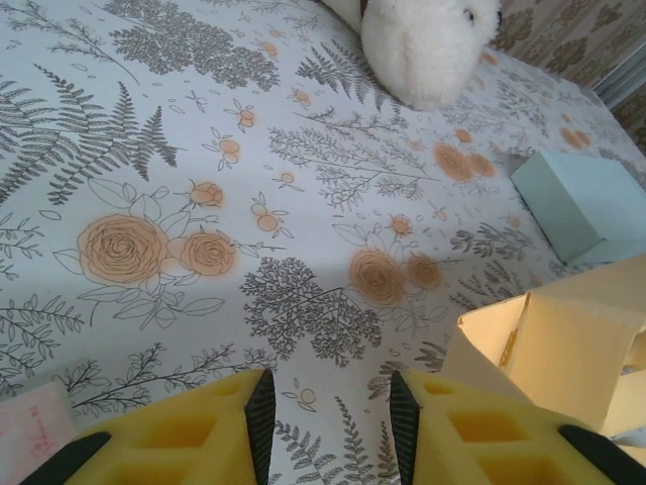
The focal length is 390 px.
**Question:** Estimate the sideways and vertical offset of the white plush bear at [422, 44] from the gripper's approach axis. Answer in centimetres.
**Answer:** In the gripper frame, pointing the fingers straight at the white plush bear at [422, 44] calls for a shift of 7.6 cm to the right and 7.8 cm up.

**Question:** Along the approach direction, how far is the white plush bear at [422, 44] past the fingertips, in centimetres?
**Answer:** 29.1 cm.

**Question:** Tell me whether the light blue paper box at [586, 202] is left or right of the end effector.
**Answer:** Easy: right.

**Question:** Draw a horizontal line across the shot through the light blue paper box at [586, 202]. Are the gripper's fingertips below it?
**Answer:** Yes.

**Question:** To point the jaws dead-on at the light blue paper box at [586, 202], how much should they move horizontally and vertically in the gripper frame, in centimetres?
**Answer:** The gripper should go 23.2 cm to the right and 4.9 cm down.

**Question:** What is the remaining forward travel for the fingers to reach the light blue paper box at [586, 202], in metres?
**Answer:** Estimated 0.264 m.

